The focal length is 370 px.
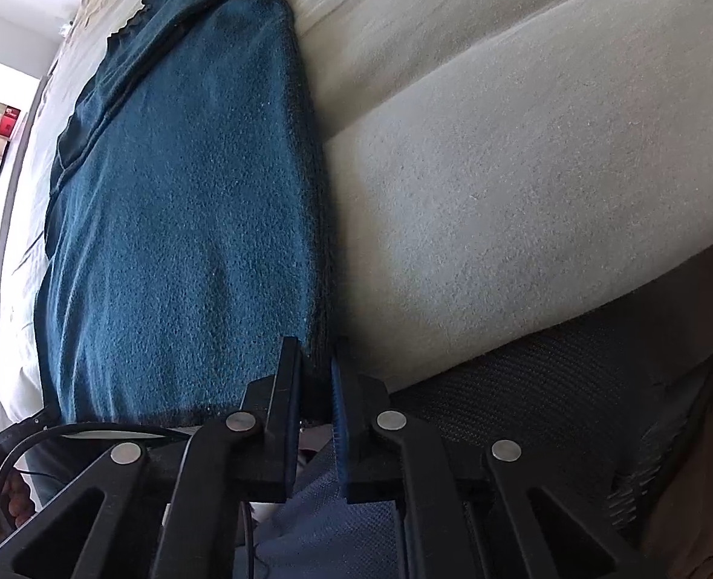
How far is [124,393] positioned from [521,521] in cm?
28.6

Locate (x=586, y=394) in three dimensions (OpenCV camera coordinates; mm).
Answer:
(79, 37, 108)

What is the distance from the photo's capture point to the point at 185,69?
272 millimetres

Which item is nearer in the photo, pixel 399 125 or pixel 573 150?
pixel 573 150

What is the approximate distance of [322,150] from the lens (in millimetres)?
185

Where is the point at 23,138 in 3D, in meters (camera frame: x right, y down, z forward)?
(-1.802, -0.784, 1.313)

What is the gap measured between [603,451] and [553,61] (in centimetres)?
14.8

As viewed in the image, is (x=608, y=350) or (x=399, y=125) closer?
(x=608, y=350)

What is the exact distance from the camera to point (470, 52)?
146mm

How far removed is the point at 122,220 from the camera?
28.7 cm

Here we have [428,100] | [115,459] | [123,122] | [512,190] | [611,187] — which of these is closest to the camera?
[115,459]

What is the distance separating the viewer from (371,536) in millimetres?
135

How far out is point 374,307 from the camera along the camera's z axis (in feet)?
0.507

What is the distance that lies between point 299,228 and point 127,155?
259 millimetres

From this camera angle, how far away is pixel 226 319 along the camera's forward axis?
0.634 feet

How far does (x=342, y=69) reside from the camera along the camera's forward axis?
185mm

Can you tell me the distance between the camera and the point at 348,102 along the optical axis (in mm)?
181

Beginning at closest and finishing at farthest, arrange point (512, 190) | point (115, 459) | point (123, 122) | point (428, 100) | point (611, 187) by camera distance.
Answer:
point (115, 459)
point (611, 187)
point (512, 190)
point (428, 100)
point (123, 122)

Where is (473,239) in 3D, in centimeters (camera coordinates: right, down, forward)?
(4.4, -1.8, 13.4)

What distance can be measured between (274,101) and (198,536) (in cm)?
21.5

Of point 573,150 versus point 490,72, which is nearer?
point 573,150

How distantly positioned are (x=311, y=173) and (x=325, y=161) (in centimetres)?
1.2

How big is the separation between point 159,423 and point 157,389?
2.4 cm
